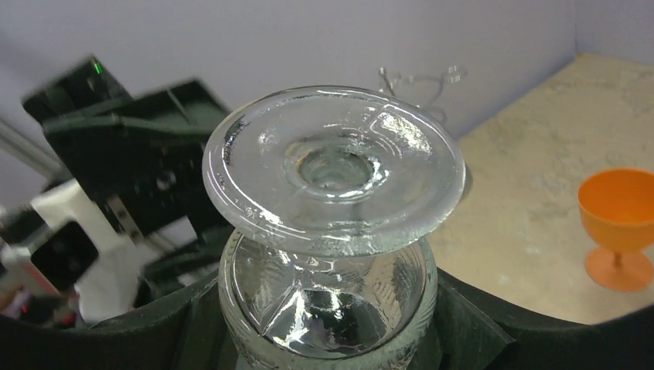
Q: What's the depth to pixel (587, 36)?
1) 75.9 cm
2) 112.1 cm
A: 1
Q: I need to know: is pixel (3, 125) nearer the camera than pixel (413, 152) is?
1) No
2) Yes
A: 1
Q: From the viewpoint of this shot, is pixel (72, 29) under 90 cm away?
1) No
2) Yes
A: 2
